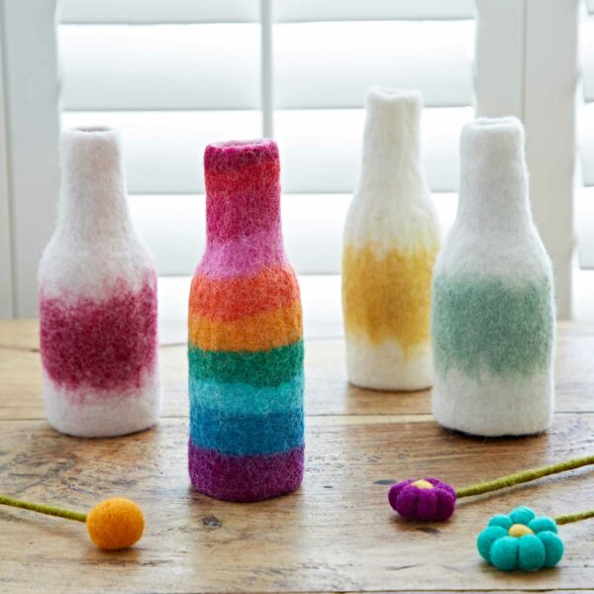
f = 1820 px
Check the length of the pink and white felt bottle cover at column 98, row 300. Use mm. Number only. 186
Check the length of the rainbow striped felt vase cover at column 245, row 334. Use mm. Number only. 198
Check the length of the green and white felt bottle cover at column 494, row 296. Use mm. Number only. 188
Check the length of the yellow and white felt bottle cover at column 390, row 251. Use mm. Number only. 195
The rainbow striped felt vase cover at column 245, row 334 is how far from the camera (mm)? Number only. 1007
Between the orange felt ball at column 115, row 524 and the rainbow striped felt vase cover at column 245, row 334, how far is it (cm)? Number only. 12.8
